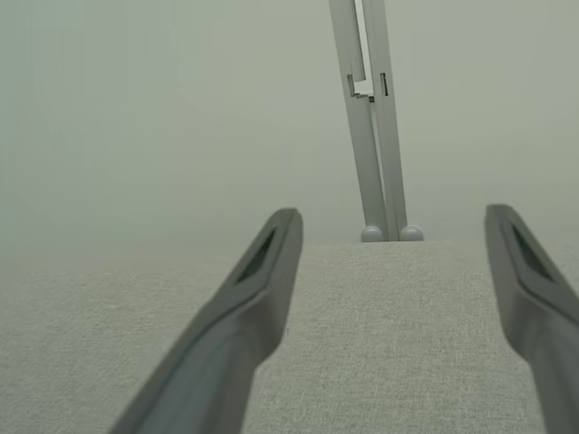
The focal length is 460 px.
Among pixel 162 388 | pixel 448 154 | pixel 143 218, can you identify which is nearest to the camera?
pixel 162 388

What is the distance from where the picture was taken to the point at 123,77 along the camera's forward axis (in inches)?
33.37

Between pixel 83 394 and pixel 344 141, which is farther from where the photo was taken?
pixel 344 141

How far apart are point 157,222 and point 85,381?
23.87 inches

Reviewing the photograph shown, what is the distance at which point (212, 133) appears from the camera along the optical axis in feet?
2.75

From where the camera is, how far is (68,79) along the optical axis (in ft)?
2.92

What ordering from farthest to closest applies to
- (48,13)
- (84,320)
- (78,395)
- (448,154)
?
(48,13) > (448,154) > (84,320) > (78,395)

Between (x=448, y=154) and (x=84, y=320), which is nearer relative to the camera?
(x=84, y=320)

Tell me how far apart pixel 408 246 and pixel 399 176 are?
0.971 ft

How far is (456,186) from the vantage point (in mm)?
721

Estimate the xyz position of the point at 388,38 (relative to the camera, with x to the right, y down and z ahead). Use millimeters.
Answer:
(146, -266, 659)

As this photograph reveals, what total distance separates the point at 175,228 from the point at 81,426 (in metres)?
0.64

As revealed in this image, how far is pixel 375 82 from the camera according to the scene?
2.276ft

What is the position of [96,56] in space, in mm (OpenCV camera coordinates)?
(-329, -279, 847)

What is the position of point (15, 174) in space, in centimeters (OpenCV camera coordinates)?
(-54.4, -8.8, 103.3)

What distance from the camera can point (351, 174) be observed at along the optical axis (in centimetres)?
78.2

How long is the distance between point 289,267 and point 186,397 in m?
0.04

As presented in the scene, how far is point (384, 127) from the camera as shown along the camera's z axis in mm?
721

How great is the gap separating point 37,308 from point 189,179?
425 mm

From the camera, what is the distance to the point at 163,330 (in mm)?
415

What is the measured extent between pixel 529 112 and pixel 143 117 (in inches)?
25.87

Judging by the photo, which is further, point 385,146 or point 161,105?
point 161,105

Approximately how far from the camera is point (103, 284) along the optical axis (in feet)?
1.73
